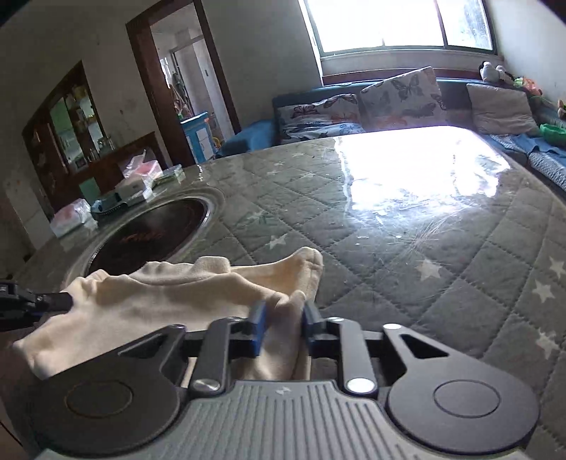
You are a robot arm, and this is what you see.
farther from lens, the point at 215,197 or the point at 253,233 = the point at 215,197
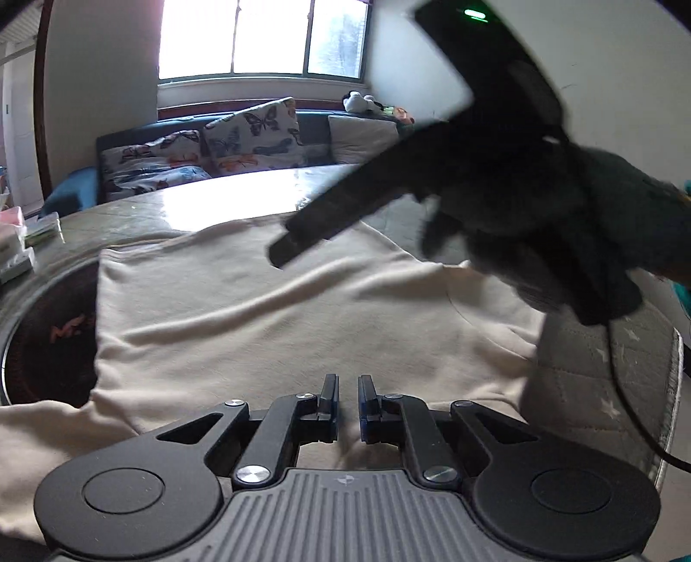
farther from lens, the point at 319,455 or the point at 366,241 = the point at 366,241
